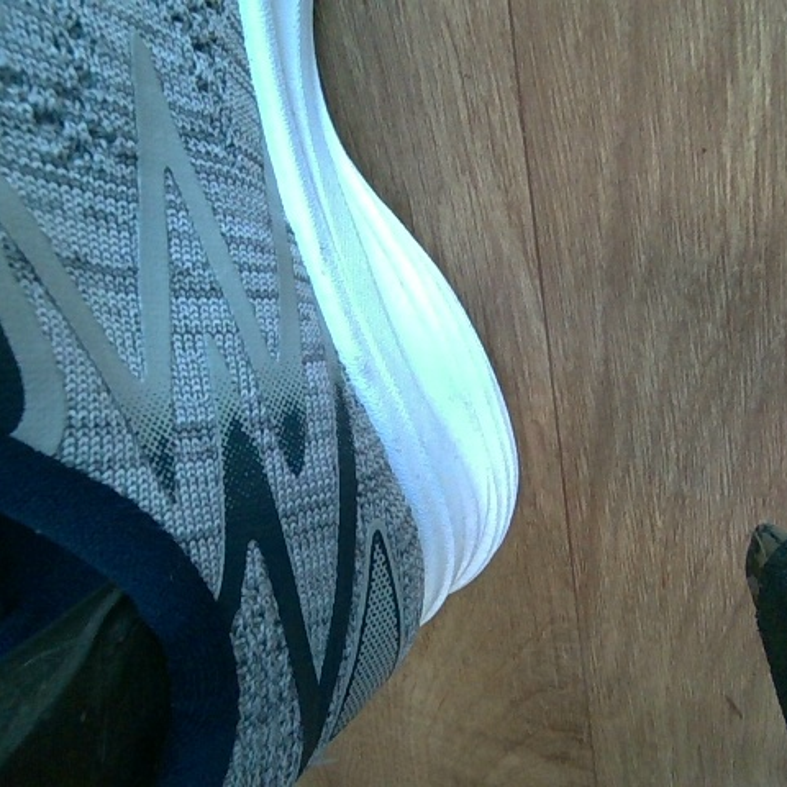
Image-frame vertical shift to point the gripper at the floor sneaker at (141, 328):
up
the floor sneaker at (141, 328) lateral side vs the fingertips:
left
